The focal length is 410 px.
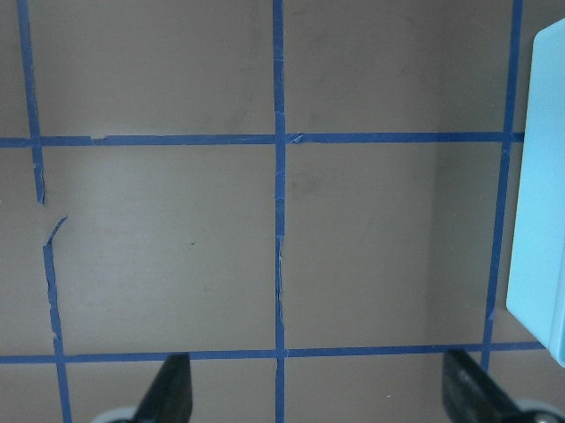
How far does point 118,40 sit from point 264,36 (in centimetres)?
14.1

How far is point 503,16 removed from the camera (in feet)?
1.338

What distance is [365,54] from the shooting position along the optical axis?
411mm

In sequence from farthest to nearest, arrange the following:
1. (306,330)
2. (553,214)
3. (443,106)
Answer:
(306,330) → (443,106) → (553,214)

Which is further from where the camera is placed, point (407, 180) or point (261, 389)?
point (261, 389)

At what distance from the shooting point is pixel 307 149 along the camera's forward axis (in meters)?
0.427

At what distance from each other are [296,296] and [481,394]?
0.348 m

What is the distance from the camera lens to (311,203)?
1.439 feet

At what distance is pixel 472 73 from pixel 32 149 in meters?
0.451

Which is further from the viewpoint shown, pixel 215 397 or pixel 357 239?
pixel 215 397

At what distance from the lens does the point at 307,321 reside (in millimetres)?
464

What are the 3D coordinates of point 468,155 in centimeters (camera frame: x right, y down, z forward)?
(19.5, -5.9, 43.4)

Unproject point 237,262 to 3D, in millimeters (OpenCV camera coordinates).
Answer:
(-49, 55, 448)

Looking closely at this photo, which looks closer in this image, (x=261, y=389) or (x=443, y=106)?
(x=443, y=106)

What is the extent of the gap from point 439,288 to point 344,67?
0.855 feet

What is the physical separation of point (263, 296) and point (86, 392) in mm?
232

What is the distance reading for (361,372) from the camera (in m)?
0.480

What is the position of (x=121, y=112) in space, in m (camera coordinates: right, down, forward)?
(-0.160, -0.099, 0.414)

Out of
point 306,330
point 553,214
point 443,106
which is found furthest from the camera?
point 306,330

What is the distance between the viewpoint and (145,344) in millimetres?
464

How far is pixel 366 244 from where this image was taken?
449mm

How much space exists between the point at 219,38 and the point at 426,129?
0.744 feet

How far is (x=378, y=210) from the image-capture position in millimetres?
442
